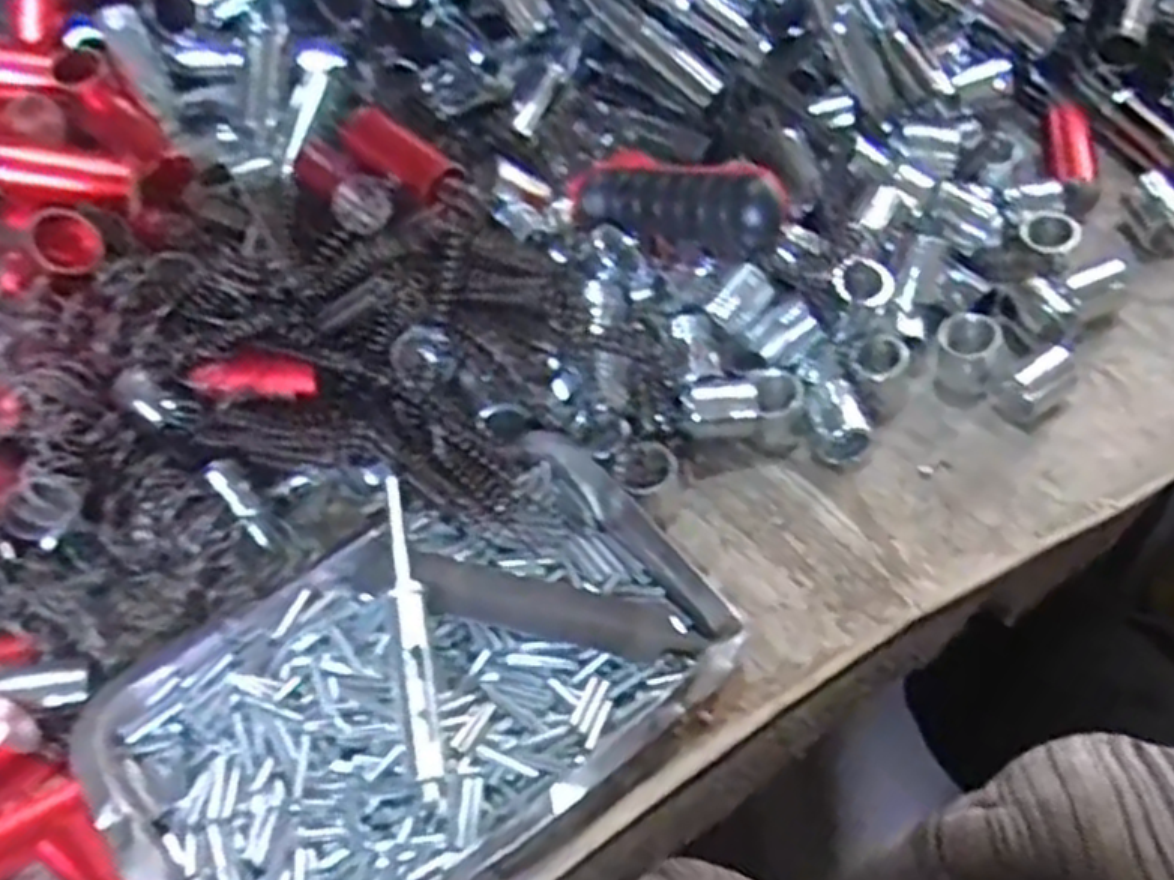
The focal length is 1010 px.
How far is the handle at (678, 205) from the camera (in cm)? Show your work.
Edges: (568, 193), (788, 214)
Real size ≈ 11.0 cm
Size in the image = √((788 − 568)² + (214 − 193)²) = 221 px
Depth = focal length × real size ÷ size in the image = 1010 × 11.0 ÷ 221 = 50.3 cm
